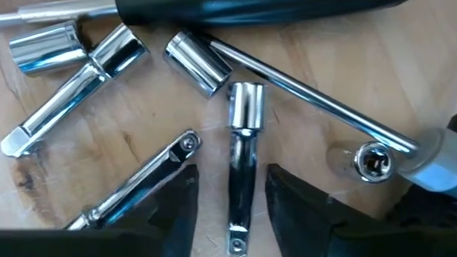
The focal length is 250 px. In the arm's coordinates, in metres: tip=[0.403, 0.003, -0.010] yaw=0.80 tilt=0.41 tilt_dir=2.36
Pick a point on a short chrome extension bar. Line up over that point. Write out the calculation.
Short chrome extension bar: pixel (242, 162)
Spot straight below the gripper: (231, 176)
Gap right in the picture ≈ 0.004 m
Gap up in the picture ≈ 0.006 m
Picture right, in the arm's axes = (cos(yaw), sin(yaw)) = (cos(0.80), sin(0.80)) = (0.697, 0.717)
Picture up, in the arm's axes = (-sin(yaw), cos(yaw)) = (-0.717, 0.697)
Move = gap right × picture right + gap up × picture up = 0.004 × (0.697, 0.717) + 0.006 × (-0.717, 0.697) = (-0.002, 0.007) m
New position = tip + move = (0.403, 0.003) + (-0.002, 0.007) = (0.401, 0.010) m
Distance to move = √((-0.002)² + 0.007²) = 0.007 m
Lined up before moving (within 0.02 m)? 0.007 < 0.02, so yes
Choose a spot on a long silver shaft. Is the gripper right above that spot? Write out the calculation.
Long silver shaft: pixel (310, 93)
Spot straight below the gripper: (231, 176)
Gap right in the picture ≈ 0.032 m
Gap up in the picture ≈ 0.035 m
Picture right, in the arm's axes = (cos(yaw), sin(yaw)) = (cos(0.80), sin(0.80)) = (0.697, 0.717)
Picture up, in the arm's axes = (-sin(yaw), cos(yaw)) = (-0.717, 0.697)
Move = gap right × picture right + gap up × picture up = 0.032 × (0.697, 0.717) + 0.035 × (-0.717, 0.697) = (-0.003, 0.047) m
New position = tip + move = (0.403, 0.003) + (-0.003, 0.047) = (0.400, 0.050) m
Distance to move = √((-0.003)² + 0.047²) = 0.047 m
Lined up (within 0.02 m)? 0.047 ≥ 0.02, so no
